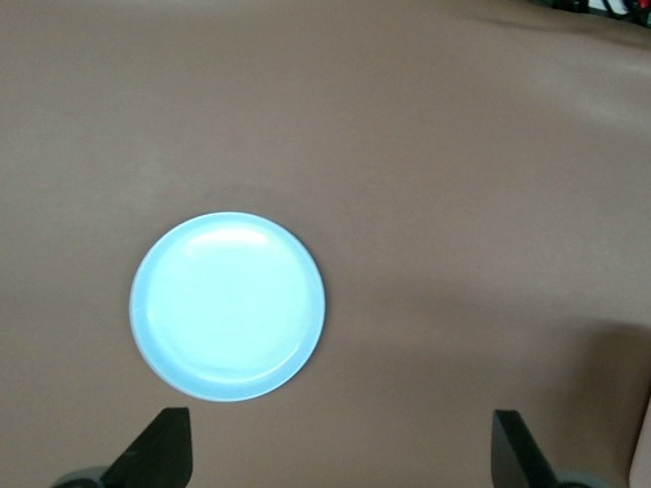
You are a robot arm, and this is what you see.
Along the direction of approach, how far does the light blue plate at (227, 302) lie ahead of the tips in cm? -> approximately 34.6 cm
Horizontally speaking, is the light blue plate right of the tool tip? (yes/no) -> no
